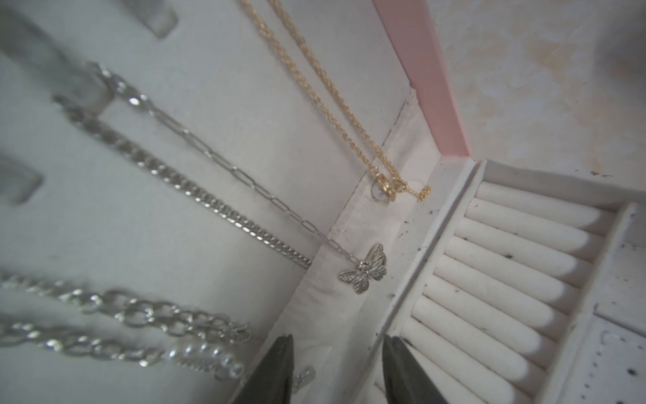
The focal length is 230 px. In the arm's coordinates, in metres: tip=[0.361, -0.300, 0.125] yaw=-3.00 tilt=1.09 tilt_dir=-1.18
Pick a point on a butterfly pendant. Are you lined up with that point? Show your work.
Butterfly pendant: at (371, 270)
Where the gripper would land if it went straight down: (354, 346)
Gap right in the image ≈ 0.015 m
Gap up in the image ≈ 0.033 m
Image right, in the arm's axes = (cos(yaw), sin(yaw)) = (cos(-3.00), sin(-3.00)) = (-0.990, -0.141)
Image up, in the arm's axes = (-sin(yaw), cos(yaw)) = (0.141, -0.990)
Move = gap right * image right + gap up * image up = 0.015 * (-0.990, -0.141) + 0.033 * (0.141, -0.990) = (-0.010, -0.035) m
Target = tip + move = (0.361, -0.300) + (-0.010, -0.035) = (0.351, -0.335) m
Length of the move = sqrt((-0.010)^2 + (-0.035)^2) = 0.036 m
Lined up (within 0.02 m)? 0.036 >= 0.02, so no
